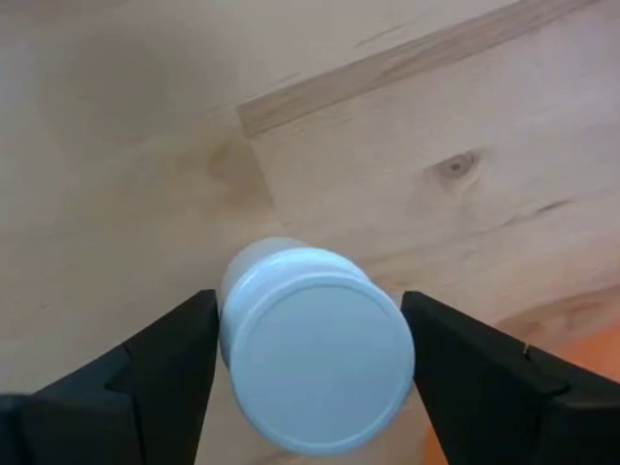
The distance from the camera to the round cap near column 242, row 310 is 8 centimetres.
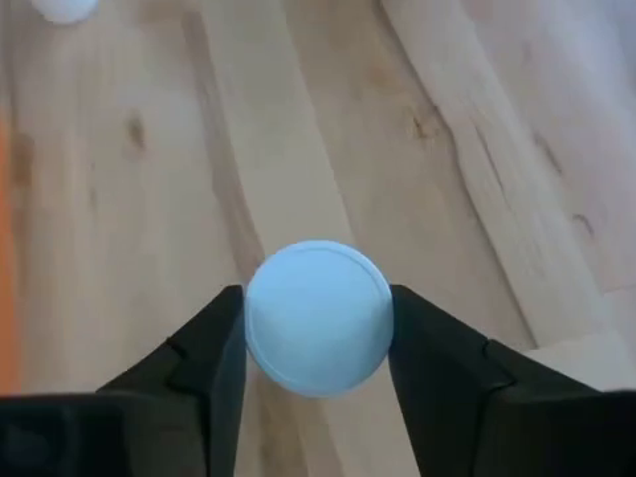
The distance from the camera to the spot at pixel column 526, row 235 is 19 centimetres.
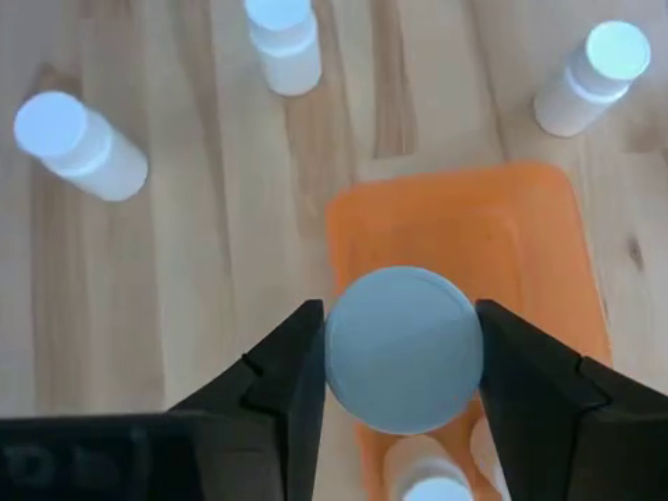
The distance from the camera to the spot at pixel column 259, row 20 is 25 centimetres.
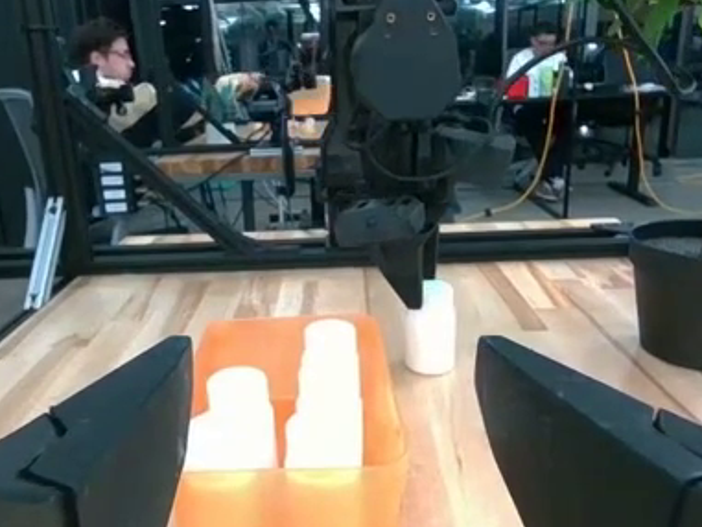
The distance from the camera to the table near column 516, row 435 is 10 centimetres.
